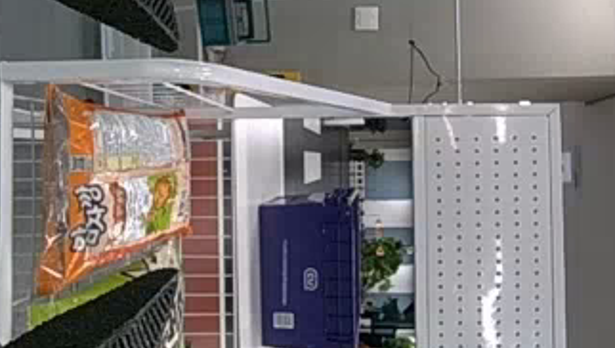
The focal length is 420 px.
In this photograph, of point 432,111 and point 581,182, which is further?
point 581,182

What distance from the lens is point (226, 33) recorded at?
1719mm

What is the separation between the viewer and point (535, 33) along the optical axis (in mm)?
1994

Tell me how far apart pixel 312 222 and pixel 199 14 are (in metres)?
0.982

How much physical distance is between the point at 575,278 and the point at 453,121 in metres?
3.008

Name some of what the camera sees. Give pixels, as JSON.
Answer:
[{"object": "green bag", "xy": [81, 297]}]

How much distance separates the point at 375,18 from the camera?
2.145 meters

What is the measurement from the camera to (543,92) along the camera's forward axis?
233.1 centimetres

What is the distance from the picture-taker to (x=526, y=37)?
200.3 centimetres

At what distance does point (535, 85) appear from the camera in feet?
7.070

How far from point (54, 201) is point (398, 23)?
6.814 feet

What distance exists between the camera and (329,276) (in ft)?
4.586

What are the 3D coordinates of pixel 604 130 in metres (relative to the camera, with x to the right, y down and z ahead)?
(1.906, -0.274, 2.466)

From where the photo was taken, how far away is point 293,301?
56.60 inches

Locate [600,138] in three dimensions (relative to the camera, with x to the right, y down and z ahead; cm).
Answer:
(190.3, -22.8, 250.0)

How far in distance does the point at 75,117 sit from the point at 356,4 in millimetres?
2047

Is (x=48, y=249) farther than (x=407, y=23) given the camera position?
No

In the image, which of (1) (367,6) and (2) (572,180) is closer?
(1) (367,6)
